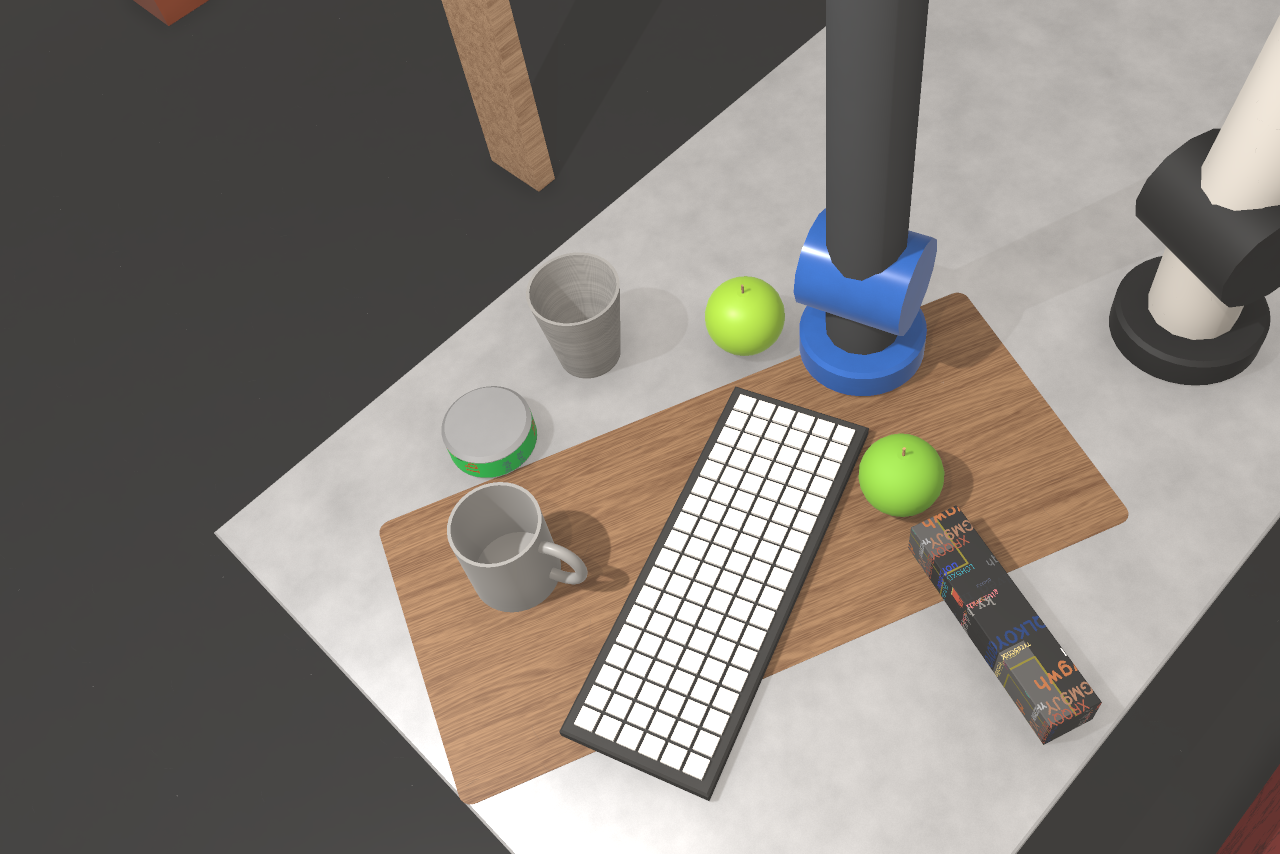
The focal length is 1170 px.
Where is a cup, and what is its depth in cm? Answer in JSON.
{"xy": [574, 301], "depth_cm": 113.2}
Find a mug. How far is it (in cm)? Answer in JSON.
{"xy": [500, 537], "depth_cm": 104.4}
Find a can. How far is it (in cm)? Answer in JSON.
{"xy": [489, 432], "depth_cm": 107.0}
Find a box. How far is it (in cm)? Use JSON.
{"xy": [1003, 625], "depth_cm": 90.5}
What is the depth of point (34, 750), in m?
1.83
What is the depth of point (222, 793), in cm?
175.5
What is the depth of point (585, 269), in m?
1.10
